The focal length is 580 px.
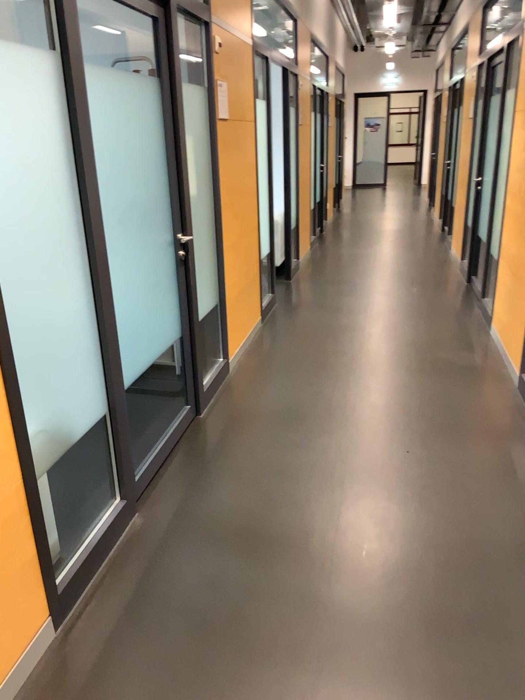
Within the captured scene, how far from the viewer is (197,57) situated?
3221mm

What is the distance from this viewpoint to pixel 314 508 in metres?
2.43

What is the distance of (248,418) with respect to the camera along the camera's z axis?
10.6 ft

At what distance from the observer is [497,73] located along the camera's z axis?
435 centimetres

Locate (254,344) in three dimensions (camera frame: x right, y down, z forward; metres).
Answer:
(-0.05, 0.02, 4.33)

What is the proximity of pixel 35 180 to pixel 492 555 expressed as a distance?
202cm

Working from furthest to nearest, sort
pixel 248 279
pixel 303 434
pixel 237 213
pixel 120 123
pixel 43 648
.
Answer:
pixel 248 279, pixel 237 213, pixel 303 434, pixel 120 123, pixel 43 648

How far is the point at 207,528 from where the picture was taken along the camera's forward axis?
2.34 metres

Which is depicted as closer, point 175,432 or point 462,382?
point 175,432

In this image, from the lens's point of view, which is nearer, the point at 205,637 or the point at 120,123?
the point at 205,637

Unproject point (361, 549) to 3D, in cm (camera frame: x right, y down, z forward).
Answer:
(37, 78, 218)

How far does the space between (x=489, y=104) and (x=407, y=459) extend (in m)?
3.25

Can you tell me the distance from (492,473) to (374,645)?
115cm

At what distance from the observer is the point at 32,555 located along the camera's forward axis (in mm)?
1727

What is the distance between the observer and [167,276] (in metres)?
2.81

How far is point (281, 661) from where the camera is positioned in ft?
5.66

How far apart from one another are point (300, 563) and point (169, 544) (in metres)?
0.51

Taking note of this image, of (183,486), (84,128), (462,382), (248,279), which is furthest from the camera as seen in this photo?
(248,279)

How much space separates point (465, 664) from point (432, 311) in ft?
11.7

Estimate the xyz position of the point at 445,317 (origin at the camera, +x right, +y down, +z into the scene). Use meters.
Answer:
(1.52, -0.21, 4.79)

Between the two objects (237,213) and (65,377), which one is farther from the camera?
(237,213)

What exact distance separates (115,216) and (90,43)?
2014 mm

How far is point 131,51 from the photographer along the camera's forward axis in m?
3.62
